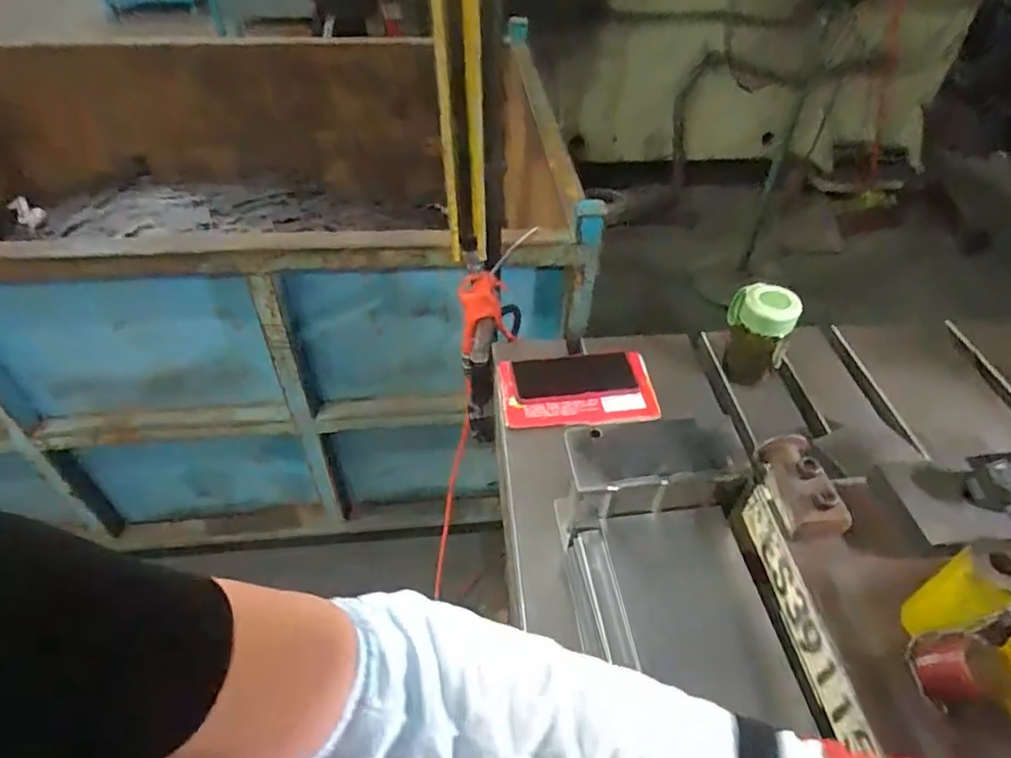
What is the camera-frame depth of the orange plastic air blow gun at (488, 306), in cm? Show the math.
Opposite edges: (459, 286), (473, 359)
Actual size parallel to the image plane ≈ 10.9 cm
Apparent size = √((473 − 459)² + (359 − 286)²) = 74 px
Focal length ≈ 600 px
Distance = focal length × actual size / apparent size = 600 × 10.9 / 74 = 88.4 cm
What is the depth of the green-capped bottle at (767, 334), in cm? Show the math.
Opposite edges: (776, 284), (734, 383)
Actual size parallel to the image plane ≈ 14.1 cm
Apparent size = √((776 − 734)² + (383 − 284)²) = 108 px
Distance = focal length × actual size / apparent size = 600 × 14.1 / 108 = 78.3 cm
